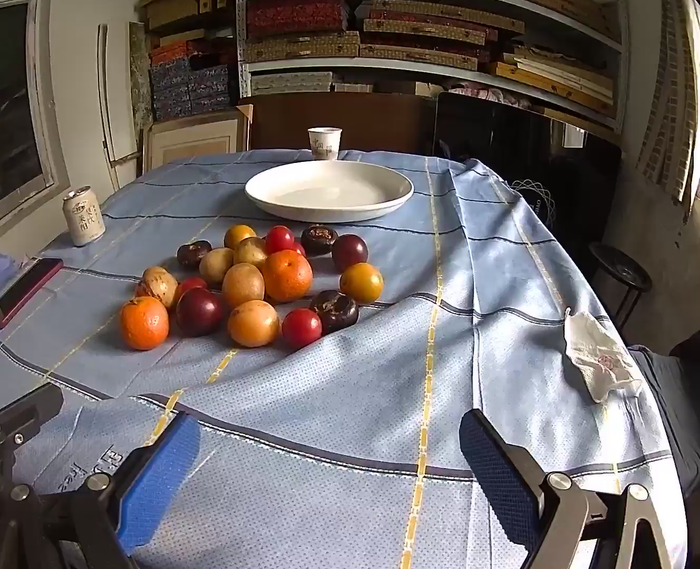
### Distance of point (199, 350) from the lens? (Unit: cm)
23.4 cm

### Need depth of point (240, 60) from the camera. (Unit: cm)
124.9 cm

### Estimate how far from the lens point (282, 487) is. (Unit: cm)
14.5 cm

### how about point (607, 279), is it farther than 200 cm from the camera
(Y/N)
N

